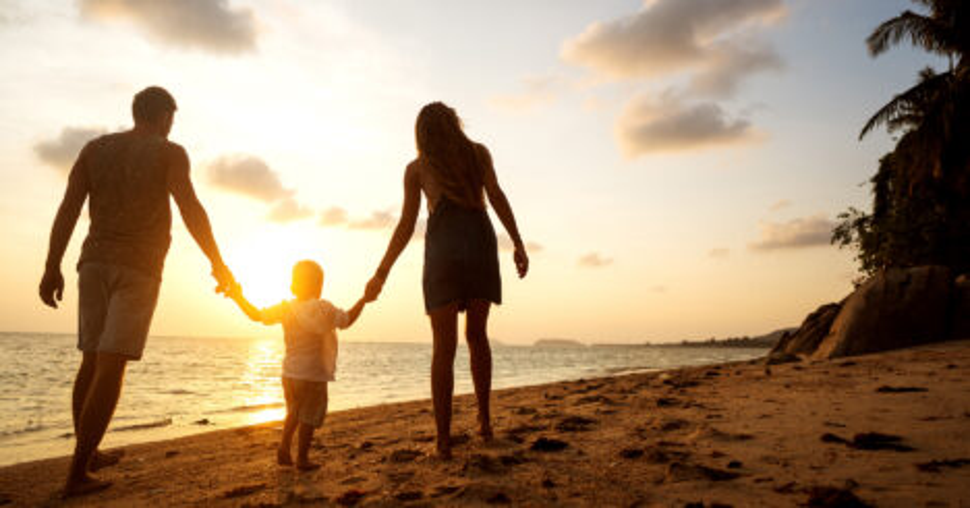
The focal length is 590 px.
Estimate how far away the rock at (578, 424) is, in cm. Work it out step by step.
Edges: (556, 424), (595, 423)
True span ≈ 31.5 cm
Span in the image = √((595 − 556)² + (424 − 423)²) = 39 px
Depth = focal length × true span / span in the image = 590 × 31.5 / 39 = 476.5 cm
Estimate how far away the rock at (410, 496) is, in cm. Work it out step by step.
Edges: (394, 496), (423, 496)
True span ≈ 14.7 cm
Span in the image = 423 − 394 = 29 px
Depth = focal length × true span / span in the image = 590 × 14.7 / 29 = 299.1 cm
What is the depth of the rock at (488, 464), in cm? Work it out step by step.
Edges: (465, 463), (506, 469)
True span ≈ 23.6 cm
Span in the image = √((506 − 465)² + (469 − 463)²) = 41 px
Depth = focal length × true span / span in the image = 590 × 23.6 / 41 = 339.6 cm
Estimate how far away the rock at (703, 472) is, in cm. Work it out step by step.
Edges: (666, 471), (739, 473)
True span ≈ 35.7 cm
Span in the image = √((739 − 666)² + (473 − 471)²) = 73 px
Depth = focal length × true span / span in the image = 590 × 35.7 / 73 = 288.5 cm
